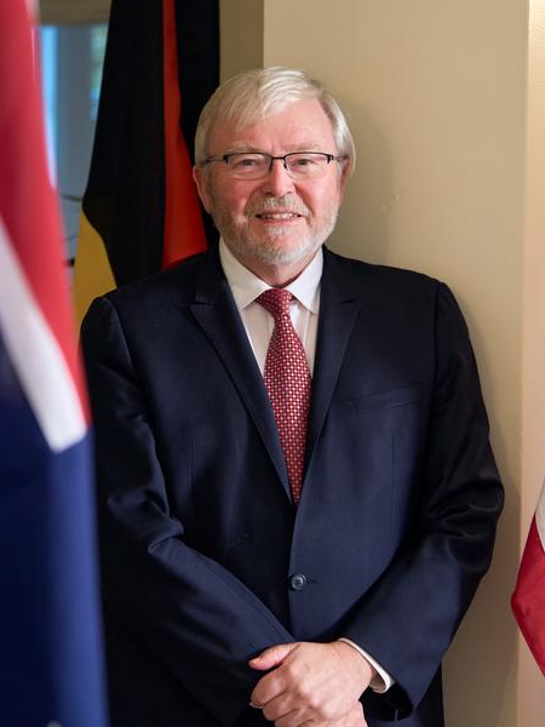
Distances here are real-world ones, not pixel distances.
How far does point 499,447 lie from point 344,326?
1.17 ft

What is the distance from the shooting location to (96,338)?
2.37m

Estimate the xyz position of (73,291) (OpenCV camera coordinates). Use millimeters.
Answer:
(-431, -156, 3139)

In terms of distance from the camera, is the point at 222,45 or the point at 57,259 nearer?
the point at 57,259

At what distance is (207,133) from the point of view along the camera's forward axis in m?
2.48

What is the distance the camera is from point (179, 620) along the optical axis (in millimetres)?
2149

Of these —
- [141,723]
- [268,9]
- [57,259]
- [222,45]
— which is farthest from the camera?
[222,45]

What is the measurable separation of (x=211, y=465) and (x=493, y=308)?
0.58m

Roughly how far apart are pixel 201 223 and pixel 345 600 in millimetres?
1027

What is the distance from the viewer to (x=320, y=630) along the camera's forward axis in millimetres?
2231

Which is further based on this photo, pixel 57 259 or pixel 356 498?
pixel 356 498

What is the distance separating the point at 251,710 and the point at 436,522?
422 millimetres

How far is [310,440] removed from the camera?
2.30 meters

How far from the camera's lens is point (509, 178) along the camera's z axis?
8.15 ft

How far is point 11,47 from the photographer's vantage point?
3.06 feet

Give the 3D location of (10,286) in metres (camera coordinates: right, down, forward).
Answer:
(-0.17, -0.05, 0.93)

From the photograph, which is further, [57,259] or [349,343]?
[349,343]

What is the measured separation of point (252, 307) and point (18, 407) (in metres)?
1.49

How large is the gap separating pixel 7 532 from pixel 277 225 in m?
1.50

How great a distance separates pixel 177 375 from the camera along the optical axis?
233 cm

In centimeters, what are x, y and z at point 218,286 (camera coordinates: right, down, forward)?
(-9, -13, 240)

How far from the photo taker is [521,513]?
2.47m

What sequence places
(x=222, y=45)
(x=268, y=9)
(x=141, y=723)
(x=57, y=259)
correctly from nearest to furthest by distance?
(x=57, y=259), (x=141, y=723), (x=268, y=9), (x=222, y=45)
